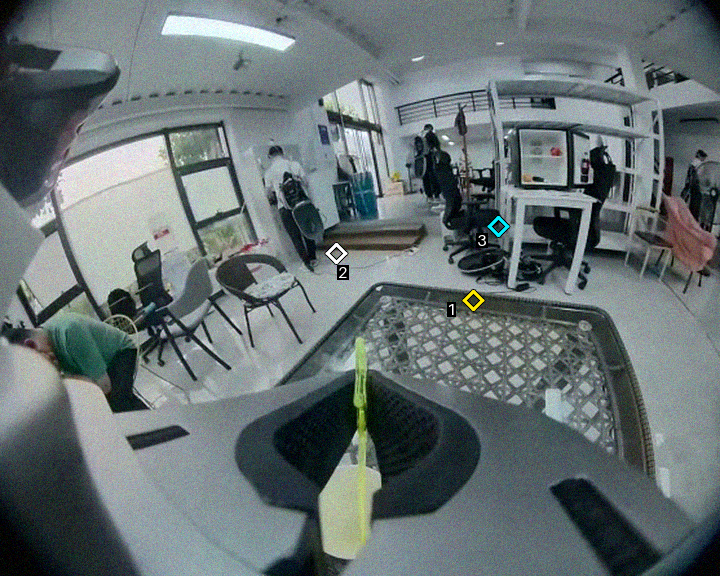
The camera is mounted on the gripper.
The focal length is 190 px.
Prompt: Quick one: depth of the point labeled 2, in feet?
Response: 9.3 feet

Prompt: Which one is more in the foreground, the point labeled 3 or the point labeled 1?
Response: the point labeled 1

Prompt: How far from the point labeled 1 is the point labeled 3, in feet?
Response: 7.1 feet

